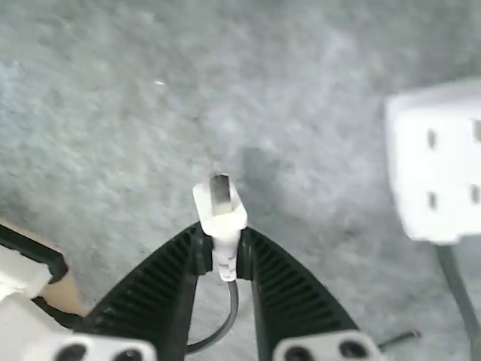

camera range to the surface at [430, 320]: 16.2cm
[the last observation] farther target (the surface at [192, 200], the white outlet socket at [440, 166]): the surface at [192, 200]
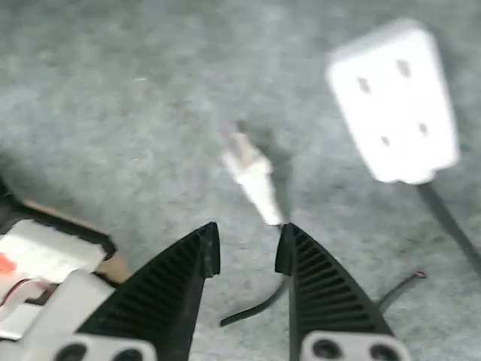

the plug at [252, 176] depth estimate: 15.5cm
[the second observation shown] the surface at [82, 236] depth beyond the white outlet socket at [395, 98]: 9.6cm
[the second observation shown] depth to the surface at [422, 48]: 10.1cm
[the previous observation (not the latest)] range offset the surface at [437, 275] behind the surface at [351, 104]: 3.3cm
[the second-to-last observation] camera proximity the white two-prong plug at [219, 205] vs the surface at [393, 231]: the white two-prong plug at [219, 205]
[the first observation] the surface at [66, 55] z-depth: 12.0cm
